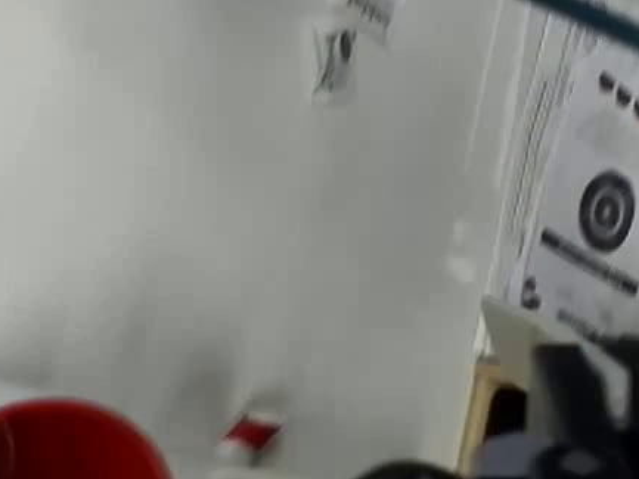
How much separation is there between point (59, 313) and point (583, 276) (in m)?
0.294

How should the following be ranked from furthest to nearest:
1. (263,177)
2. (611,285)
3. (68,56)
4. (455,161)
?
(611,285), (455,161), (263,177), (68,56)

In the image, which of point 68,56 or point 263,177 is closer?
point 68,56

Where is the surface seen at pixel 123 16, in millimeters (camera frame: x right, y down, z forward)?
(-75, -85, 428)

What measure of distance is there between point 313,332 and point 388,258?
0.053 m

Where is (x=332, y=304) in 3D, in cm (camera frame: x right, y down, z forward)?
(0.6, 3.0, 49.3)

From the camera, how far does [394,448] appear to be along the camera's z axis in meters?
0.518

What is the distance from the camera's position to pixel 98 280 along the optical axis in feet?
1.404

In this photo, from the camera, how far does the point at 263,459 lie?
47.5 centimetres

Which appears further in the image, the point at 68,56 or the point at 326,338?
the point at 326,338

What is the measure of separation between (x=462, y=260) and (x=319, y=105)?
0.113m

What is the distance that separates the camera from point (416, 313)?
521mm

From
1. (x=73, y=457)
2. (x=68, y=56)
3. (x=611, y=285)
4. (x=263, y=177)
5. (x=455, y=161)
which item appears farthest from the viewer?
(x=611, y=285)

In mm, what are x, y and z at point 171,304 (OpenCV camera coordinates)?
(-60, 27, 446)

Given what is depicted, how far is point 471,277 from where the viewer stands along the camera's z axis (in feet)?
1.772

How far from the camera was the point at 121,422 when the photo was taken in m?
0.309

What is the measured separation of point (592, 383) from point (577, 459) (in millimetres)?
26

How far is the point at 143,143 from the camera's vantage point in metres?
0.436

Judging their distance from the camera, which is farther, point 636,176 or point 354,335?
point 636,176

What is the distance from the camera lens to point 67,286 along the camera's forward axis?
1.381 feet

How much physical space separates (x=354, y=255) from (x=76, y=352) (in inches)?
5.41

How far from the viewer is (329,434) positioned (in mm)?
496

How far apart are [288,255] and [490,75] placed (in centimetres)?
14.4
